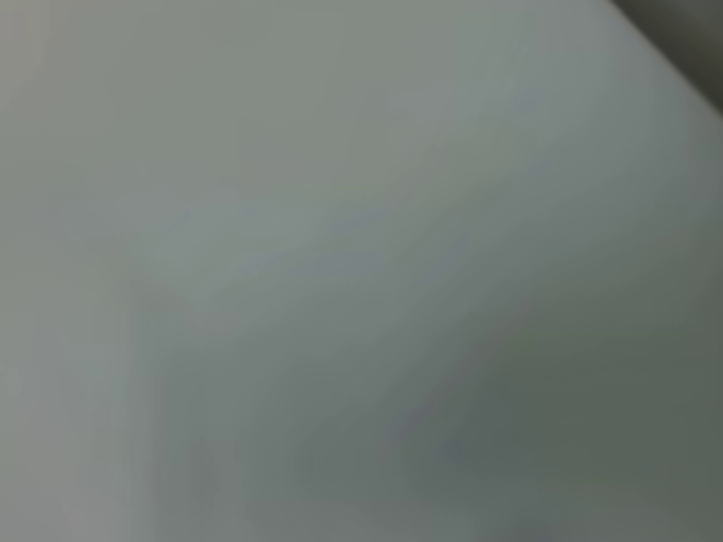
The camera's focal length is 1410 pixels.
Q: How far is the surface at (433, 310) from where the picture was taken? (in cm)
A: 24.2 cm
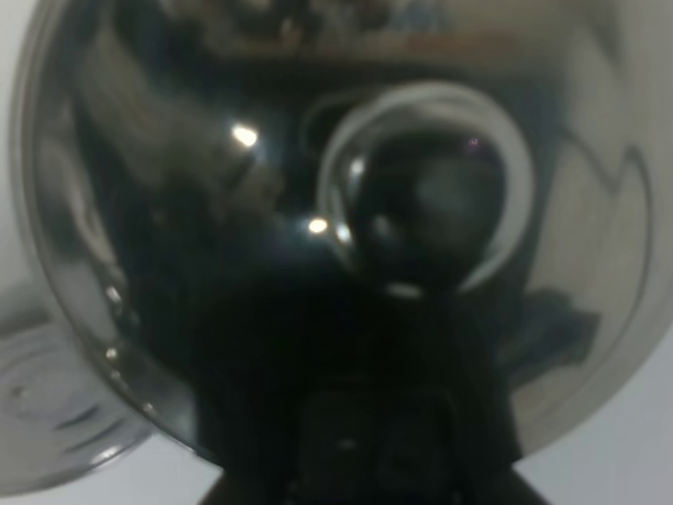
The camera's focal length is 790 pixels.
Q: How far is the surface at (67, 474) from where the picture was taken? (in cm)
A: 29.7 cm
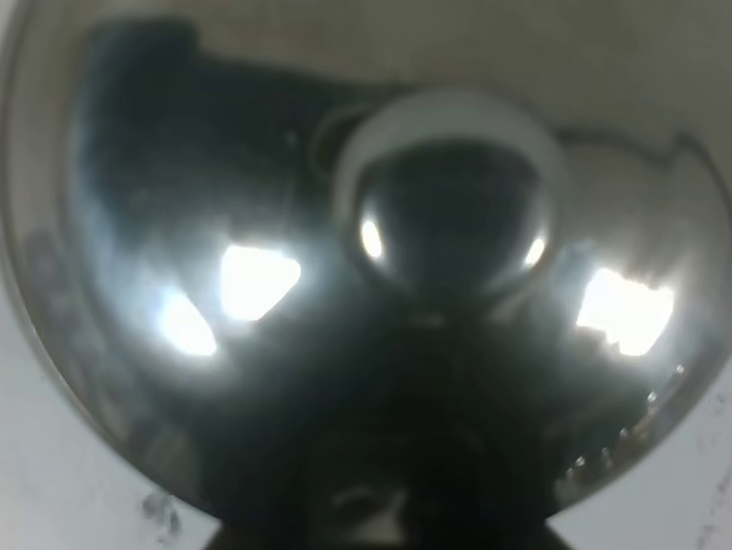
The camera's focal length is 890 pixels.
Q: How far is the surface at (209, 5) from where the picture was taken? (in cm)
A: 16.6 cm
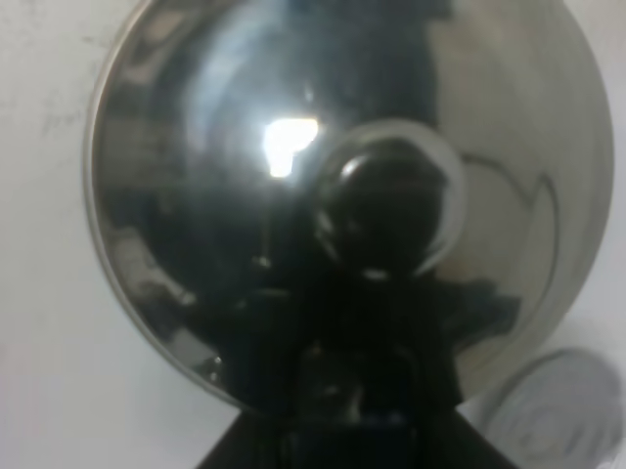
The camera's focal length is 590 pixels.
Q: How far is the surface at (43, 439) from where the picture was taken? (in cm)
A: 21.4 cm
